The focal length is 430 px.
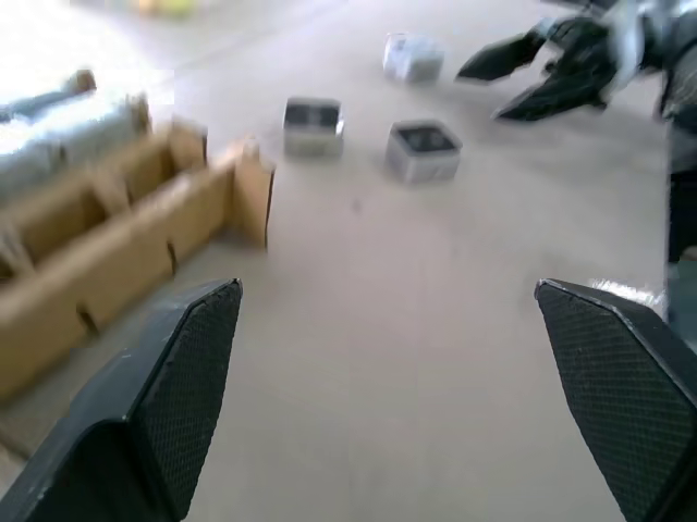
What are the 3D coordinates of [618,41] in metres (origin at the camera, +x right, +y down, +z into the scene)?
(0.201, -0.166, 0.319)

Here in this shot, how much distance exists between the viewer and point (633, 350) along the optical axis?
0.223 feet

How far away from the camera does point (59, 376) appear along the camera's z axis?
0.167m

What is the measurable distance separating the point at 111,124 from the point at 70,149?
0.026 meters

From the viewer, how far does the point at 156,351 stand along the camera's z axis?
2.57 inches

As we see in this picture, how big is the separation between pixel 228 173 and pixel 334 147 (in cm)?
9.9

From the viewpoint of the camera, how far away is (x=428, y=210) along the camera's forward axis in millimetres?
268

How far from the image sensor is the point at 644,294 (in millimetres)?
231

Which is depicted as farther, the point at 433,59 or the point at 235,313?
the point at 433,59

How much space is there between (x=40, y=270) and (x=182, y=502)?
130mm

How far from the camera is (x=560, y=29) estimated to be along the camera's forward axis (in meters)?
0.335

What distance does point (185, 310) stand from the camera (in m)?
0.075

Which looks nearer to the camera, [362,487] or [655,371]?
[655,371]

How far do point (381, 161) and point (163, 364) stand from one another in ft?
0.837

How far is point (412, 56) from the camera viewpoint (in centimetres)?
37.6

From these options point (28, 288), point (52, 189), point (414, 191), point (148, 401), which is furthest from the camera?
point (414, 191)

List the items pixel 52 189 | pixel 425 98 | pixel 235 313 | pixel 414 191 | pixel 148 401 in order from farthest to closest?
pixel 425 98, pixel 414 191, pixel 52 189, pixel 235 313, pixel 148 401

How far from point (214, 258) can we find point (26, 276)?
3.25 inches

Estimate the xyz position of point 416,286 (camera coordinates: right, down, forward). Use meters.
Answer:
(0.034, 0.012, 0.221)

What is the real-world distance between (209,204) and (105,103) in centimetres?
8.3

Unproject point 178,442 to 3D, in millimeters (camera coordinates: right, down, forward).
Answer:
(-27, 28, 67)

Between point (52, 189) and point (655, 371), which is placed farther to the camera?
point (52, 189)

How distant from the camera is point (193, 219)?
0.670 ft
